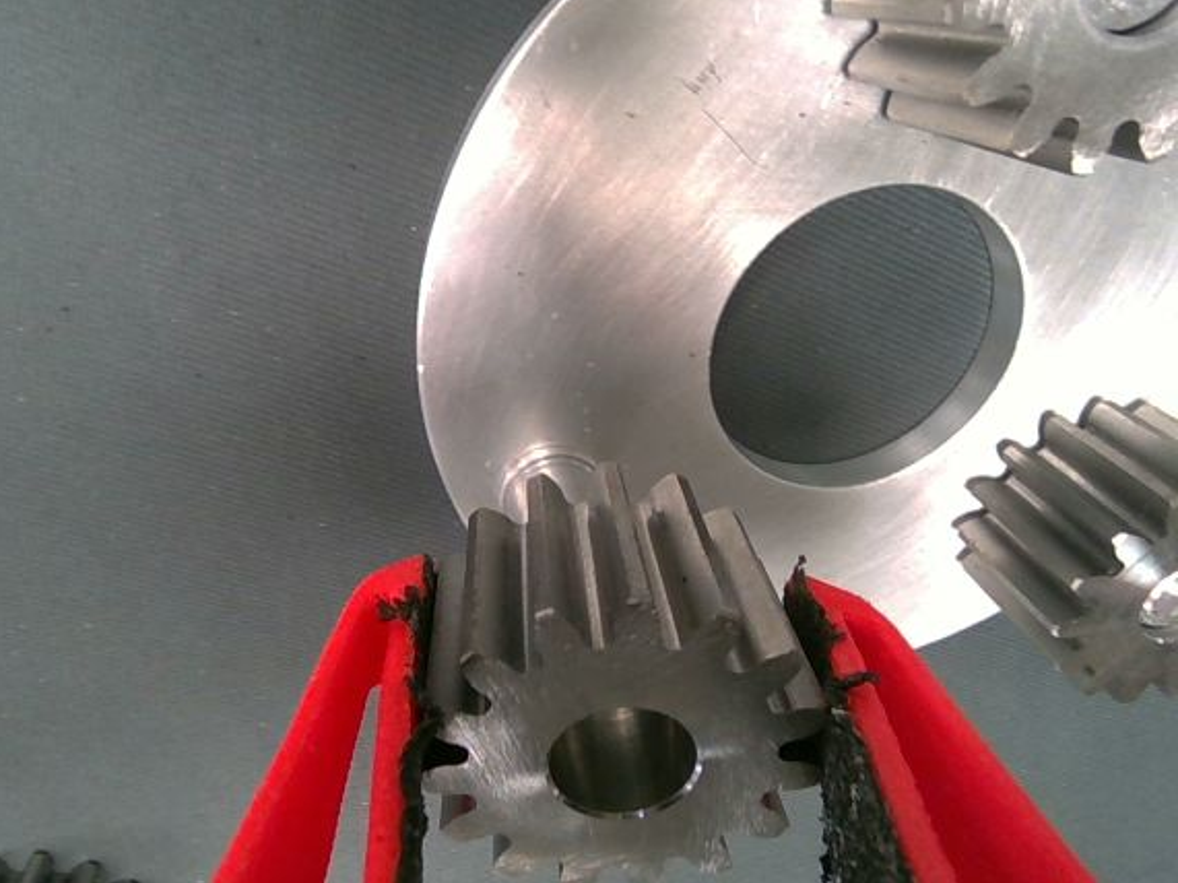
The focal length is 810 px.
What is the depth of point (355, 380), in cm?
12.9
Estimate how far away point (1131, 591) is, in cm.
12.3
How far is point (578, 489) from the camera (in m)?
0.128
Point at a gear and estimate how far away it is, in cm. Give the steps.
Position in the image: (1075, 533)
Endpoints: (1067, 421), (1067, 673)
Apparent size = 673 - 421 = 252 px
Actual size ≈ 4.1 cm
Depth = focal length * actual size / apparent size = 810 * 4.1 / 252 = 13.2 cm
